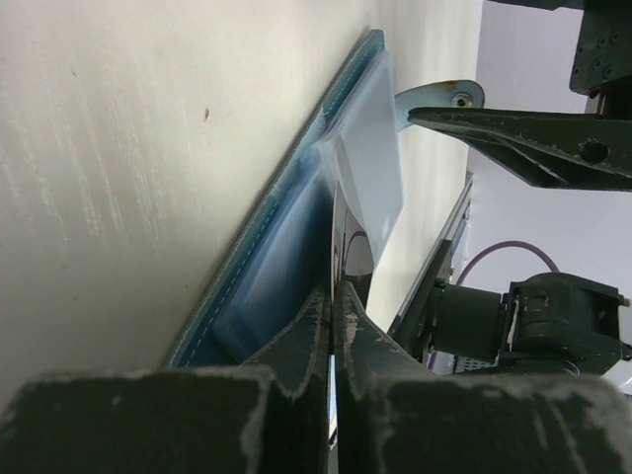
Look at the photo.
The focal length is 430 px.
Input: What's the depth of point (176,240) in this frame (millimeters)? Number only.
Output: 100
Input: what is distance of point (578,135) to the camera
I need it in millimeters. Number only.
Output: 152
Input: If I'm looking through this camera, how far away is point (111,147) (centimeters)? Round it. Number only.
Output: 8
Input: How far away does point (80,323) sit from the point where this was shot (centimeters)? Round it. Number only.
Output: 8
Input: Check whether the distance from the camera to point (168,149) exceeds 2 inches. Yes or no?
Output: yes
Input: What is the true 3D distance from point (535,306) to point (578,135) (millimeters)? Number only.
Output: 210
